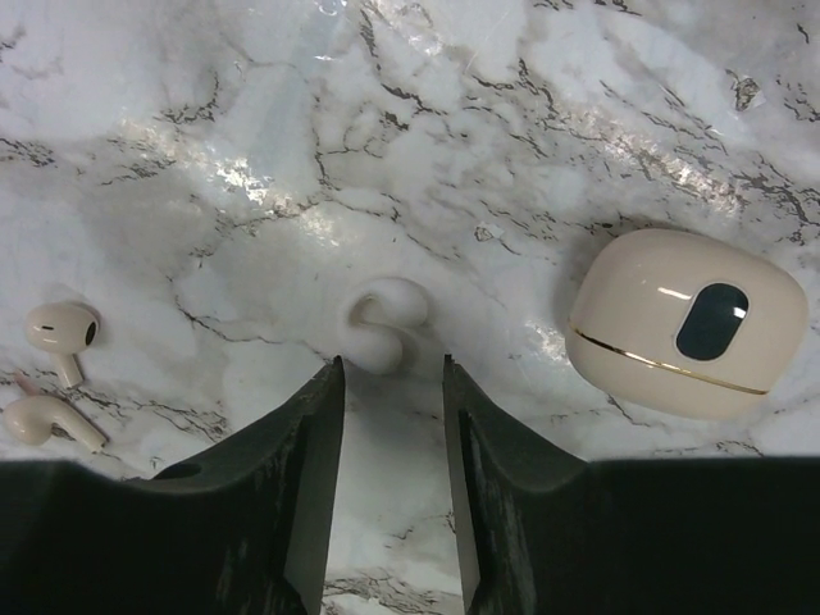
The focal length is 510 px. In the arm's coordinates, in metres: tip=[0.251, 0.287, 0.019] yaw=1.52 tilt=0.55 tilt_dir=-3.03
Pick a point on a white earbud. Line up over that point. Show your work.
White earbud: at (372, 346)
Where the gripper would land: (395, 368)
Gap right in the picture ≈ -0.006 m
Gap up in the picture ≈ 0.007 m
Picture right, in the arm's axes = (cos(yaw), sin(yaw)) = (cos(1.52), sin(1.52)) = (0.051, 0.999)
Picture up, in the arm's axes = (-sin(yaw), cos(yaw)) = (-0.999, 0.051)
Move = gap right × picture right + gap up × picture up = -0.006 × (0.051, 0.999) + 0.007 × (-0.999, 0.051) = (-0.007, -0.006) m
New position = tip + move = (0.251, 0.287) + (-0.007, -0.006) = (0.244, 0.281) m
Length of the move = √((-0.007)² + (-0.006)²) = 0.009 m
Lined up before the move (within 0.02 m)? 0.009 < 0.02, so yes
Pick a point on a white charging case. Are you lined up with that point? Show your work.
White charging case: at (687, 326)
Where the gripper would land: (395, 368)
Gap right in the picture ≈ 0.073 m
Gap up in the picture ≈ 0.025 m
Picture right, in the arm's axes = (cos(yaw), sin(yaw)) = (cos(1.52), sin(1.52)) = (0.051, 0.999)
Picture up, in the arm's axes = (-sin(yaw), cos(yaw)) = (-0.999, 0.051)
Move = gap right × picture right + gap up × picture up = 0.073 × (0.051, 0.999) + 0.025 × (-0.999, 0.051) = (-0.021, 0.074) m
New position = tip + move = (0.251, 0.287) + (-0.021, 0.074) = (0.230, 0.361) m
Length of the move = √((-0.021)² + 0.074²) = 0.077 m
Lined up (within 0.02 m)? 0.077 ≥ 0.02, so no
